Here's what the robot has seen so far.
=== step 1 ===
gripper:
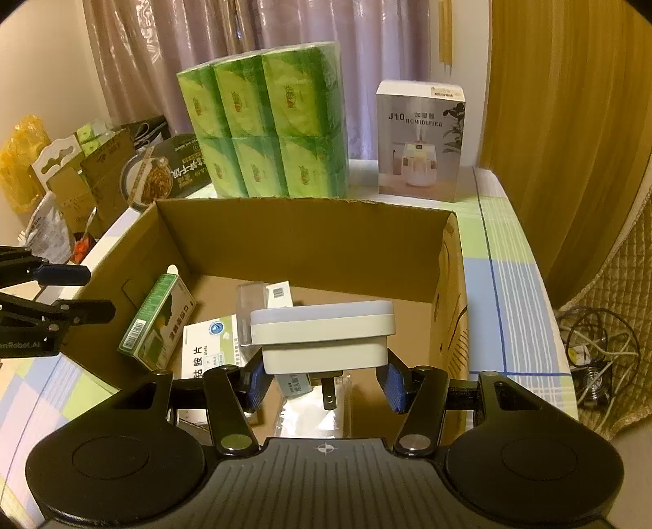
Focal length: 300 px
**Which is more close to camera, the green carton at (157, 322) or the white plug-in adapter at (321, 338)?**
white plug-in adapter

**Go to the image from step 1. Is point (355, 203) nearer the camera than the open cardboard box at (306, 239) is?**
Yes

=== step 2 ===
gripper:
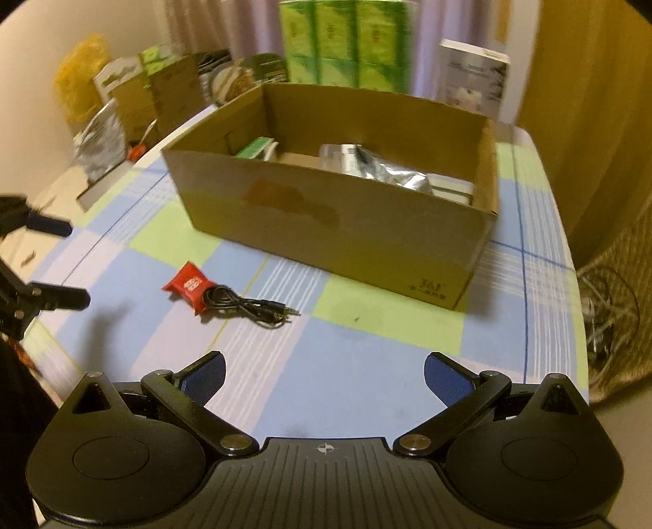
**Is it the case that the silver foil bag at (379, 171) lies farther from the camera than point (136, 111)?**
No

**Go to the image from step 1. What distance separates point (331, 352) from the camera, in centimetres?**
11.2

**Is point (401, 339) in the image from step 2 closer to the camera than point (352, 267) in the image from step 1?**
Yes

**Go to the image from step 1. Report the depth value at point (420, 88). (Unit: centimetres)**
36.6

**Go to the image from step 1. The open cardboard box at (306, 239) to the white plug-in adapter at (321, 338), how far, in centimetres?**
20.3

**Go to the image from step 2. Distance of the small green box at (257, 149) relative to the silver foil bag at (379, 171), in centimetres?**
17.1

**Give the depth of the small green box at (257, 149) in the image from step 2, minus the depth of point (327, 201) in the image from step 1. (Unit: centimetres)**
11.8

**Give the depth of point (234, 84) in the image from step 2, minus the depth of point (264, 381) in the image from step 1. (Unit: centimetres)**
44.6

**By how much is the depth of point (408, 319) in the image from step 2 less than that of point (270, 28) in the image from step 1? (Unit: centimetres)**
66.6

